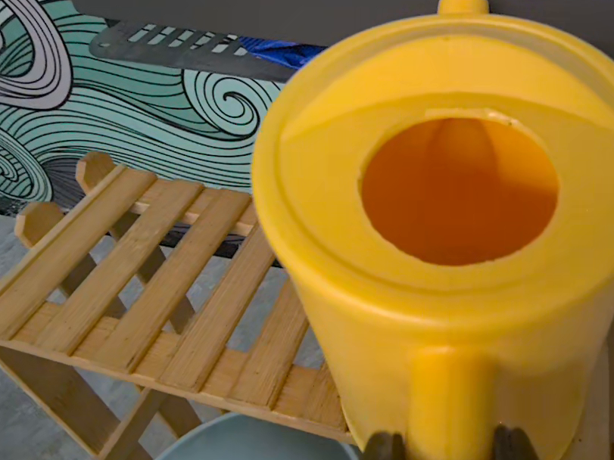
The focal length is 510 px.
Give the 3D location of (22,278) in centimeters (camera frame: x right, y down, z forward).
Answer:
(-12.5, 1.8, 28.3)

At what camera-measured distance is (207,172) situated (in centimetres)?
62.9

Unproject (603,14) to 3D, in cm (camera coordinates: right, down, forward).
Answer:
(11.8, -8.0, 17.6)

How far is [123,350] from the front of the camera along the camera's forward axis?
251 mm

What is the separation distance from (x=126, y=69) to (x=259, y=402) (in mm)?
441

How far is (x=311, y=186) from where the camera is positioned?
0.357 ft

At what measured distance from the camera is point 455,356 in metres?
0.09

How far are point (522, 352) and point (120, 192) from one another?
0.27m

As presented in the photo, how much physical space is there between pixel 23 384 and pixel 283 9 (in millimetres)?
216

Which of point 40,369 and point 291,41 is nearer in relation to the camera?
point 291,41

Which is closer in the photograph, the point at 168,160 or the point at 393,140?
the point at 393,140

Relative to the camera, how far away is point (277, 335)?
9.44 inches

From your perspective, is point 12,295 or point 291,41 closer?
point 291,41

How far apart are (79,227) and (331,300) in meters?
0.24

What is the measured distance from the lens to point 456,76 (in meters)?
0.12

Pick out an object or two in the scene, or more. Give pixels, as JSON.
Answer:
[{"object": "yellow can", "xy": [456, 187]}]

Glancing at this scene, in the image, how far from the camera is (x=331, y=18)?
0.23m

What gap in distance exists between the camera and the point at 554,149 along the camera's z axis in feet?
0.33
